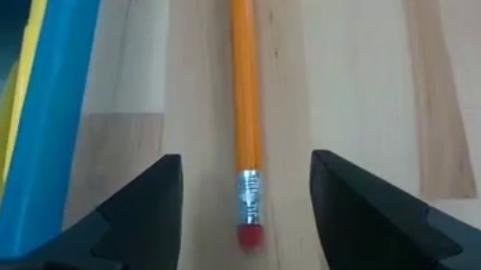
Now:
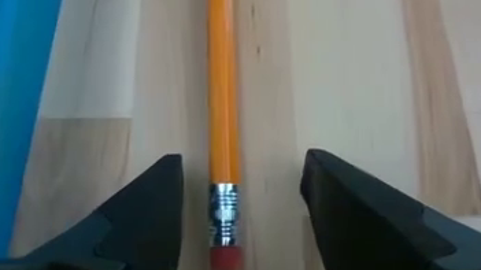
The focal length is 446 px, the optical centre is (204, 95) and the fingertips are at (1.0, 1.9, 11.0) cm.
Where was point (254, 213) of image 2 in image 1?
[274, 196]
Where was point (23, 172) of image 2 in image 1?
[71, 163]
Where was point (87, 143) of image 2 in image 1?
[125, 135]
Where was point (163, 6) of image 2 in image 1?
[189, 11]
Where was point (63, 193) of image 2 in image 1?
[105, 181]
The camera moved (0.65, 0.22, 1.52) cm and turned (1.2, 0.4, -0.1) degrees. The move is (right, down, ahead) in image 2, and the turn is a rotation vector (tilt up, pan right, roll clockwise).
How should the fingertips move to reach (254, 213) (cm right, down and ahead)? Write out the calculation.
In image 1: (274, 196)
Lens distortion: small
Without the rotation = (274, 196) rotated by (-1.2, -0.4, 0.1) degrees = (271, 206)
Parallax in x = 271 - 254 = 17 px
Pixels from centre = 271 - 204 = 67 px
Depth = (focal length · move right - pixels from centre · move ahead) / parallax = (446 · 0.65 - 67 · 1.52) / 17 = (289.9 - 101.84) / 17 = 188.06 / 17 = 11.1 cm
Right of the camera = (x - centre x) · depth / focal length = (254 - 204) · 11.1 / 446 = 1.2 cm
Down from the camera = (y - centre y) · depth / focal length = (213 - 95) · 11.1 / 446 = 2.9 cm
From the fingertips = (right, down, depth) - fingertips = (1.2, 2.9, 11.1) - (1.0, 1.9, 11.0) = (0.2, 1.0, 0.1) cm
Between the fingers? maybe
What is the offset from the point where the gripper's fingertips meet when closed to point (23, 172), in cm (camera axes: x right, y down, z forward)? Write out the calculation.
In image 1: (71, 163)
Lens distortion: small
Without the rotation = (71, 163) rotated by (-1.2, -0.4, 0.1) degrees = (67, 173)
Parallax in x = 67 - 23 = 44 px
Pixels from centre = 67 - 204 = -137 px
Depth = (focal length · move right - pixels from centre · move ahead) / parallax = (446 · 0.65 - (-137) · 1.52) / 44 = (289.9 - (-208.24)) / 44 = 498.14 / 44 = 11.3 cm
Right of the camera = (x - centre x) · depth / focal length = (23 - 204) · 11.3 / 446 = -4.6 cm
Down from the camera = (y - centre y) · depth / focal length = (172 - 95) · 11.3 / 446 = 2.0 cm
From the fingertips = (right, down, depth) - fingertips = (-4.6, 2.0, 11.3) - (1.0, 1.9, 11.0) = (-5.6, 0.1, 0.3) cm
Between the fingers? no
